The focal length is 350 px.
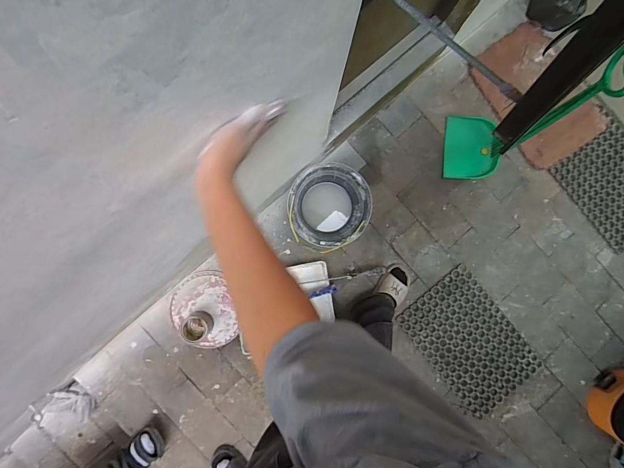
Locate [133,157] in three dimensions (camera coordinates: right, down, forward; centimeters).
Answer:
(-19.1, -8.3, 38.2)

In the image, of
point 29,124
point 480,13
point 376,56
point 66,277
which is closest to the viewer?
point 29,124

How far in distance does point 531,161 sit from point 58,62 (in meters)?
1.575

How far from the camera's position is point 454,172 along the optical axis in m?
1.379

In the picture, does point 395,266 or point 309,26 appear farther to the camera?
point 395,266

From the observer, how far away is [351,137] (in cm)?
137.7

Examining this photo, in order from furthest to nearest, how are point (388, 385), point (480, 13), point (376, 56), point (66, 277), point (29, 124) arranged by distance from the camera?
1. point (480, 13)
2. point (376, 56)
3. point (66, 277)
4. point (388, 385)
5. point (29, 124)

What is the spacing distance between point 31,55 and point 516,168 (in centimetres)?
155.5

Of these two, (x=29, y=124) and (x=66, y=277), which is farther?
(x=66, y=277)

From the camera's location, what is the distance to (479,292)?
1.387 metres

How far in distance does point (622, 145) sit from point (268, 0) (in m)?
1.706

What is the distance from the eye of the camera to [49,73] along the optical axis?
0.729ft

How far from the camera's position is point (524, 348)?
136.7 cm

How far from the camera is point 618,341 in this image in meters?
1.377

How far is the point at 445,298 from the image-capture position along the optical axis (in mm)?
1376

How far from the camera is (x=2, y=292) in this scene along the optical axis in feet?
1.390

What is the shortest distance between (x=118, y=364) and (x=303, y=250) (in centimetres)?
80.3

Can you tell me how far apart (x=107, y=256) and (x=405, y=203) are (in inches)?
43.63

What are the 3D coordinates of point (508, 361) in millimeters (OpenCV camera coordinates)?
(775, 500, 1371)

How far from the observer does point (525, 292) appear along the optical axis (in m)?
1.397

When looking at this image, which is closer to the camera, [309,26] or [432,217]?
[309,26]

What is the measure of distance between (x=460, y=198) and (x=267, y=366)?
1.234m

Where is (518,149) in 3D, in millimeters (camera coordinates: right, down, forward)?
(832, -342, 1374)
